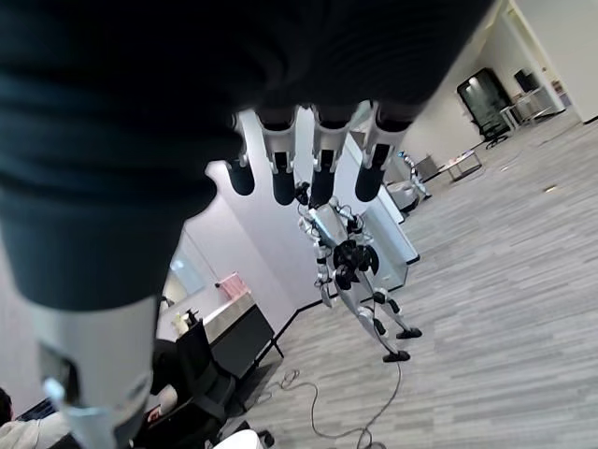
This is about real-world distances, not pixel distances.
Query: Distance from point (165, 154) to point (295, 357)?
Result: about 2.195 metres
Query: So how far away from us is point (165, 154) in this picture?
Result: about 0.060 metres
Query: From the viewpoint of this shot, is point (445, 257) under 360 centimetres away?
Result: yes
